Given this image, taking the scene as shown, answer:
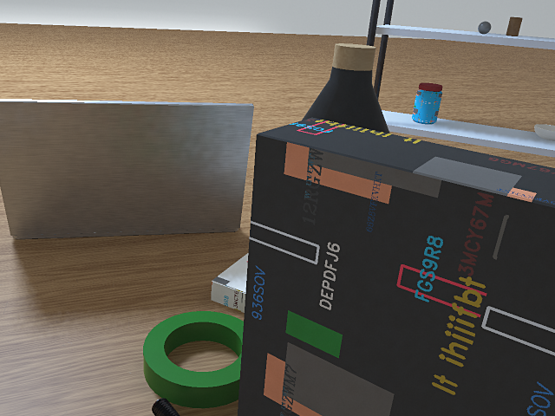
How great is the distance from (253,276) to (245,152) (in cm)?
42.7

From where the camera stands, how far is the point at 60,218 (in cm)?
69.9

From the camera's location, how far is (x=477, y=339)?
0.231m

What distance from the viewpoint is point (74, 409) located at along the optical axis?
43.3 cm

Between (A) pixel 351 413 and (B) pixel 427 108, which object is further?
(B) pixel 427 108

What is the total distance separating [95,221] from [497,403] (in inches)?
23.75

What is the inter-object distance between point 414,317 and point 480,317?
3.0 cm

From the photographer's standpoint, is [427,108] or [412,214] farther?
[427,108]

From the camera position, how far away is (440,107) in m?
1.885

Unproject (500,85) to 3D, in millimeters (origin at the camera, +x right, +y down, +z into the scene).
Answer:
(1090, -600, 2557)

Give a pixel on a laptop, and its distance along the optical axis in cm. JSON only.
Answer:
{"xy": [119, 166], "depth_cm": 67.3}

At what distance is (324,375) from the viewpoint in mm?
287

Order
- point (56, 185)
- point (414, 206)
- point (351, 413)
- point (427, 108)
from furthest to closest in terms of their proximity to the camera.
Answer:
point (427, 108) > point (56, 185) > point (351, 413) > point (414, 206)

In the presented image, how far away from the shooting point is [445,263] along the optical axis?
0.229m

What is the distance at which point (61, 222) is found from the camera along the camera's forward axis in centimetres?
70.2

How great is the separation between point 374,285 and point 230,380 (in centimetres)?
24.7

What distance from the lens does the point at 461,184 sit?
0.216m

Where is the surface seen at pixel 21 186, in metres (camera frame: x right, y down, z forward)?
(-0.339, -0.028, 0.656)
